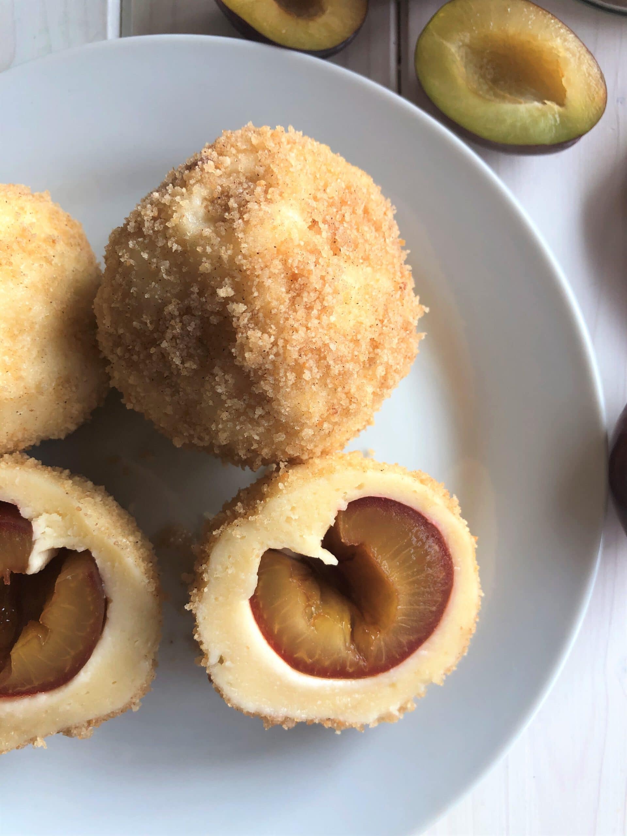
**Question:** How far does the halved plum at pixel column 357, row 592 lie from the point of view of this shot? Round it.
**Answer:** 0.18 m

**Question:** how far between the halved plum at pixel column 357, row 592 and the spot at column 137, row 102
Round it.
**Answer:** 0.13 m

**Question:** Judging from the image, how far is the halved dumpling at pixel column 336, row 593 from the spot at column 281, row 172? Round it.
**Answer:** 0.09 m

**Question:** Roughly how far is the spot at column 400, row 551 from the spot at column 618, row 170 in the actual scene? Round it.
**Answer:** 0.13 m

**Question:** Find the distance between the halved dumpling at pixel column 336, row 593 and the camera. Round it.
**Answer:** 0.18 m

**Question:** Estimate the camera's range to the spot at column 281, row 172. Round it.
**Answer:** 0.17 m

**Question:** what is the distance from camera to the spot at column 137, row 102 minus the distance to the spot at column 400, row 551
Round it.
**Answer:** 0.03 m

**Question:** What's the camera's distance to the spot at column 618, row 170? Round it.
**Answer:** 0.24 m

